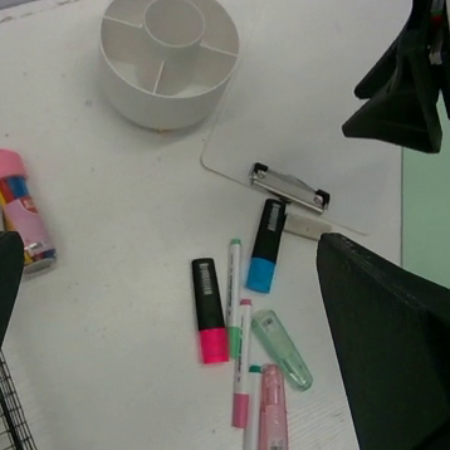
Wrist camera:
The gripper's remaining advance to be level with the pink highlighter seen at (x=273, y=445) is 2.0cm.
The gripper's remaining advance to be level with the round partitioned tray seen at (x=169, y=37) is 35.5cm.
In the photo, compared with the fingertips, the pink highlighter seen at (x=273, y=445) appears lower.
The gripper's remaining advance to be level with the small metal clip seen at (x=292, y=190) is 27.3cm.
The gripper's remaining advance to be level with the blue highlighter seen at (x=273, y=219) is 23.2cm.
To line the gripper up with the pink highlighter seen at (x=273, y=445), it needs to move 8.5cm right.
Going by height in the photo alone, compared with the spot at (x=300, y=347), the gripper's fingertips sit higher.
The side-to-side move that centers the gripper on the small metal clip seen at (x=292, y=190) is 12.5cm right.
